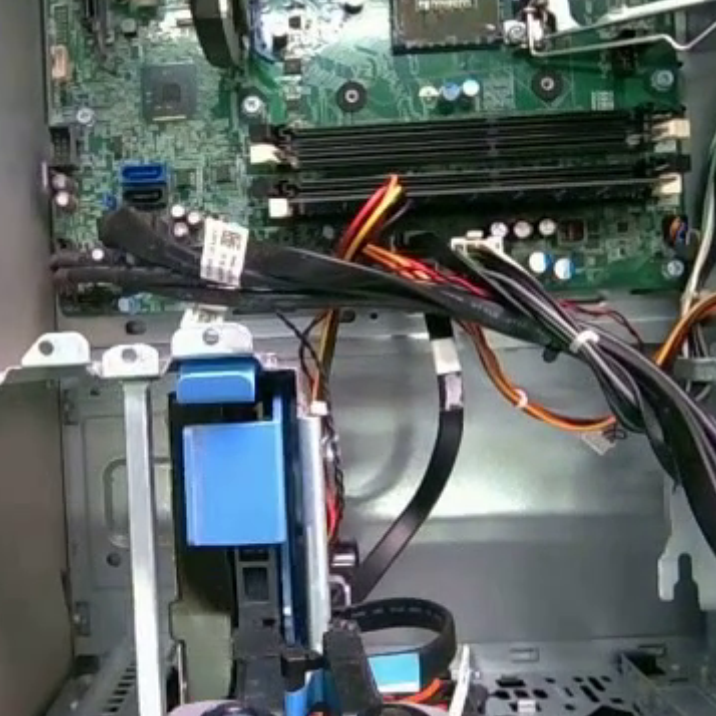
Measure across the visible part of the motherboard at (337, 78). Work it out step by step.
Actual span ≈ 24.1 cm
Edges: (49, 78), (678, 78)
Span in the image = 678 - 49 = 629 px
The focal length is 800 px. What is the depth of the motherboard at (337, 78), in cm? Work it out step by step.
Depth = focal length * actual span / span in the image = 800 * 24.1 / 629 = 30.7 cm
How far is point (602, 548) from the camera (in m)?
0.320
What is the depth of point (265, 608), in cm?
17.6
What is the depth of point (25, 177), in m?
0.291
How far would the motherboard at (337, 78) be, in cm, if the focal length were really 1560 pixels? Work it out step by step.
Depth = focal length * actual span / span in the image = 1560 * 24.1 / 629 = 59.8 cm
